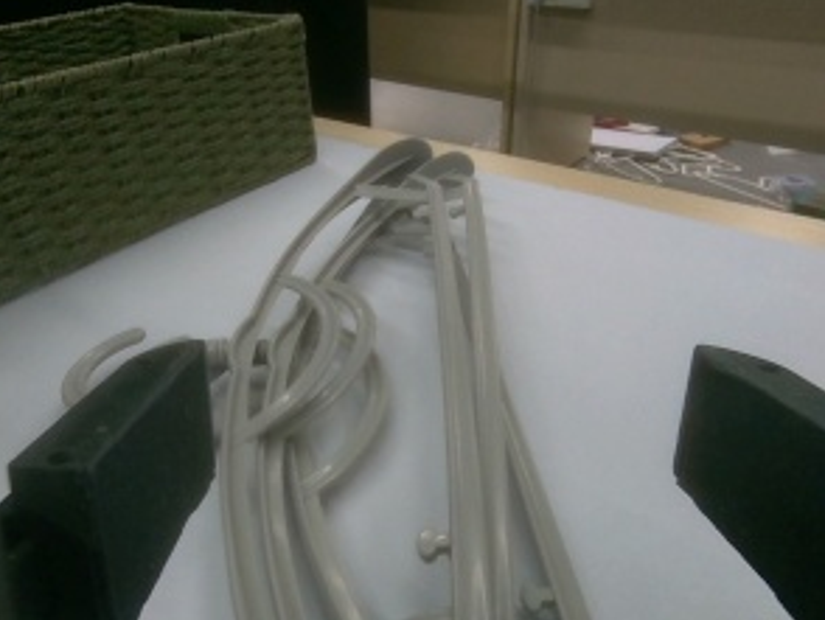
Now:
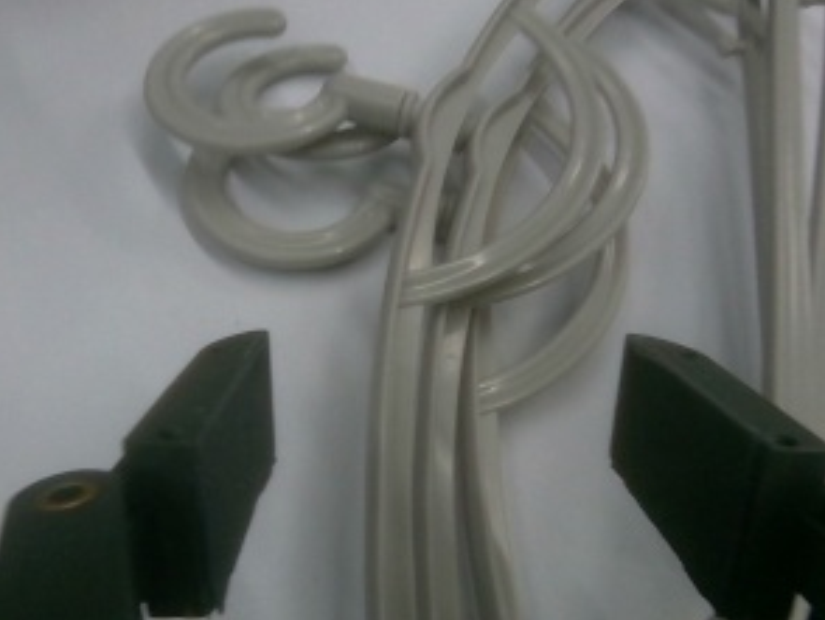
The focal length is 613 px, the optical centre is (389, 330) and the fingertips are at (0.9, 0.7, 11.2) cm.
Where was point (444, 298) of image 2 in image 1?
[264, 429]
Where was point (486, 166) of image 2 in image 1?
[281, 358]
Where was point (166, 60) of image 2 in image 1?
[72, 375]
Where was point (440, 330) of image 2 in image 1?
[263, 455]
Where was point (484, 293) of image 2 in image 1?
[294, 419]
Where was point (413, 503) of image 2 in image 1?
[259, 557]
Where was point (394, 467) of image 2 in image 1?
[243, 536]
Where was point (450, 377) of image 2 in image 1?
[276, 479]
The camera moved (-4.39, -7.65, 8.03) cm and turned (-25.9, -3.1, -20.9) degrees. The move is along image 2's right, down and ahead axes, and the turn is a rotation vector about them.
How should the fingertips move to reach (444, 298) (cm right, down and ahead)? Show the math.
In image 1: (264, 429)
Lens distortion: small
With the camera's turn undone = (264, 429) rotated by (25.9, 3.1, 20.9) degrees = (317, 104)
Parallax in y = 104 - 298 = -194 px
Pixels from centre = 104 - 330 = -226 px
Depth = (focal length × move down - pixels from centre × move ahead) / parallax = (613 × (-7.65) - (-226) × 8.03) / (-194) = (-4689.45 - (-1814.78)) / (-194) = -2874.67 / (-194) = 14.8 cm
Right of the camera = (x - centre x) × depth / focal length = (444 - 389) × 14.8 / 613 = 1.3 cm
Down from the camera = (y - centre y) × depth / focal length = (298 - 330) × 14.8 / 613 = -0.8 cm
Offset = (right, down, depth) - fingertips = (1.3, -0.8, 14.8) - (0.9, 0.7, 11.2) = (0.4, -1.5, 3.6) cm
If I closed now, would that point be between the fingertips? no
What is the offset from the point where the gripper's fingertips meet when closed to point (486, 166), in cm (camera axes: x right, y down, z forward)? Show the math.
In image 1: (281, 358)
Lens distortion: small
With the camera's turn undone = (281, 358) rotated by (25.9, 3.1, 20.9) degrees = (356, 34)
Parallax in y = 34 - 166 = -132 px
Pixels from centre = 34 - 330 = -296 px
Depth = (focal length × move down - pixels from centre × move ahead) / parallax = (613 × (-7.65) - (-296) × 8.03) / (-132) = (-4689.45 - (-2376.88)) / (-132) = -2312.57 / (-132) = 17.5 cm
Right of the camera = (x - centre x) × depth / focal length = (486 - 389) × 17.5 / 613 = 2.8 cm
Down from the camera = (y - centre y) × depth / focal length = (166 - 330) × 17.5 / 613 = -4.7 cm
Offset = (right, down, depth) - fingertips = (2.8, -4.7, 17.5) - (0.9, 0.7, 11.2) = (1.9, -5.4, 6.3) cm
If I closed now, would that point be between the fingertips? no
